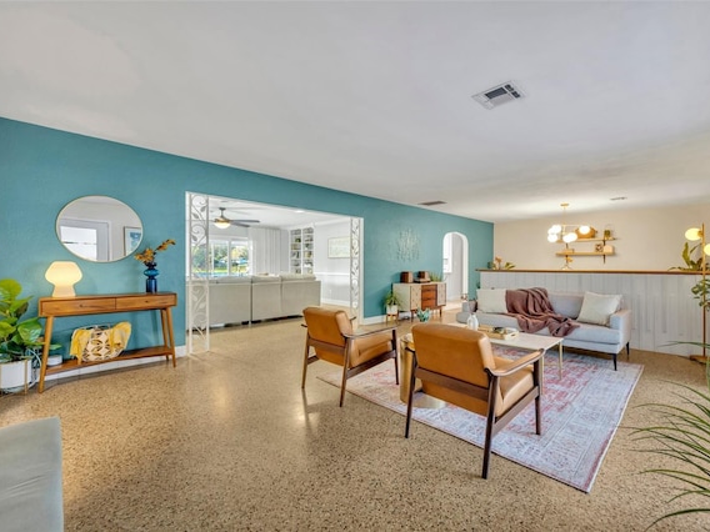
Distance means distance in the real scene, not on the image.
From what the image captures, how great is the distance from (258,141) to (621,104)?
3366mm

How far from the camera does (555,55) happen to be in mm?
2196

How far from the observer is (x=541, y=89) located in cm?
261

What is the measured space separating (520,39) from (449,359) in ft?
6.47

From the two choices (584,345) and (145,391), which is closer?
(145,391)

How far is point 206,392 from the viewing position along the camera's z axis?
3283mm

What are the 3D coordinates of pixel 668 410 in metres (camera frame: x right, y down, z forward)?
(2.58, 1.19, 2.81)

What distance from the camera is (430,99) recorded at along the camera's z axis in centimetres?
281

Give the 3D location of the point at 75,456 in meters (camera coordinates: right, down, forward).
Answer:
(-1.75, 1.19, 2.27)

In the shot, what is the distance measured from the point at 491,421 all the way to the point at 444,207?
6.43 metres

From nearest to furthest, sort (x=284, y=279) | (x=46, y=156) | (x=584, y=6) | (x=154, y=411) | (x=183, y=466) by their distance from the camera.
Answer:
(x=584, y=6)
(x=183, y=466)
(x=154, y=411)
(x=46, y=156)
(x=284, y=279)

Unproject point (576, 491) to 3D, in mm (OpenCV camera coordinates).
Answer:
(1203, 1220, 1860)

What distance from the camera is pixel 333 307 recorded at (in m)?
8.99

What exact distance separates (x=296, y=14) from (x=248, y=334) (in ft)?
15.7

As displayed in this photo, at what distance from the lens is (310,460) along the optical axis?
2.18 metres

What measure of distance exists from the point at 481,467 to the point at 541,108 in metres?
2.79

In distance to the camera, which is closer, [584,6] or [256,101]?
[584,6]

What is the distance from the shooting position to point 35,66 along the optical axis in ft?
8.30

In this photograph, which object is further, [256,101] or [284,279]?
[284,279]

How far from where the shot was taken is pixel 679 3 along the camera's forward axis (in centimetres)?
176

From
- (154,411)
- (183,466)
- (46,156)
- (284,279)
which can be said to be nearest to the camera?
(183,466)

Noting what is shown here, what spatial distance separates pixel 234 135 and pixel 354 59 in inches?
71.6

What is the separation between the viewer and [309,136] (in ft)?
11.9
